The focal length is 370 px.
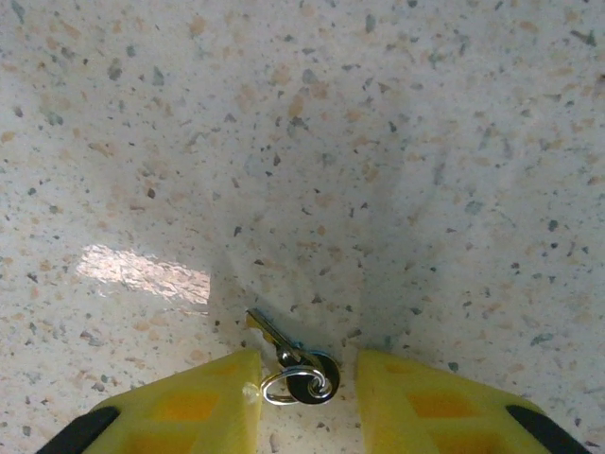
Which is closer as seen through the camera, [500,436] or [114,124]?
[500,436]

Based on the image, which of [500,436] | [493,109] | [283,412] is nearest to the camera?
[500,436]

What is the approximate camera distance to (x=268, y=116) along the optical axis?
8.0 centimetres

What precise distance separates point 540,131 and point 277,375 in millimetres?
82

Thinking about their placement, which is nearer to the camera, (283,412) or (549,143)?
(549,143)

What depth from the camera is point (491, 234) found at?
0.270 feet

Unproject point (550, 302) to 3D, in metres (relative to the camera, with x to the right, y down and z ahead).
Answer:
(0.057, 0.017, 0.085)

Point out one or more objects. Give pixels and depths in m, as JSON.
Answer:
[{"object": "key", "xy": [284, 352], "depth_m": 0.092}]

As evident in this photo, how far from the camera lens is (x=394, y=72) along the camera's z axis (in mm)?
76

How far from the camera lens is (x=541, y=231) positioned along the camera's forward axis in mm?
81

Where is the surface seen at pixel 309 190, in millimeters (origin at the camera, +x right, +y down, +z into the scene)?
(1, -9, 83)

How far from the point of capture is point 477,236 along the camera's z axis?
83mm

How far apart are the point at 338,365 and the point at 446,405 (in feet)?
0.10

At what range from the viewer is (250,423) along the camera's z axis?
3.10 inches

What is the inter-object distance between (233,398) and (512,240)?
68 millimetres

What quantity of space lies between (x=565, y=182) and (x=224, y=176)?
0.07m

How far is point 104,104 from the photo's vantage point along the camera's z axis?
0.08 meters

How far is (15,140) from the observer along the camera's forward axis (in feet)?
0.28
